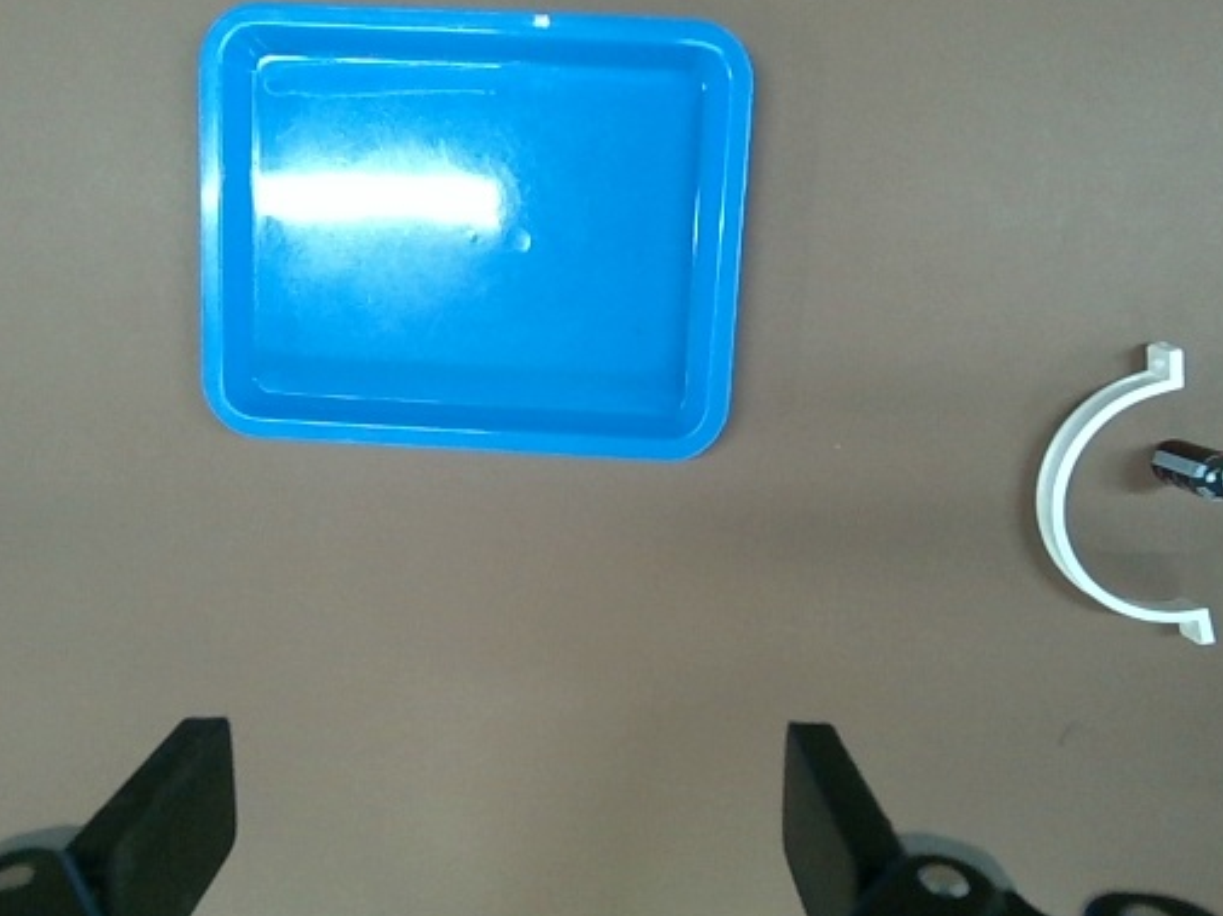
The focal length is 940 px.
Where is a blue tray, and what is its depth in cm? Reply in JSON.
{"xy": [228, 216], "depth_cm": 58.1}
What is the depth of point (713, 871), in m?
0.666
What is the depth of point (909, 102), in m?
0.575
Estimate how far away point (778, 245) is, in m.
0.592
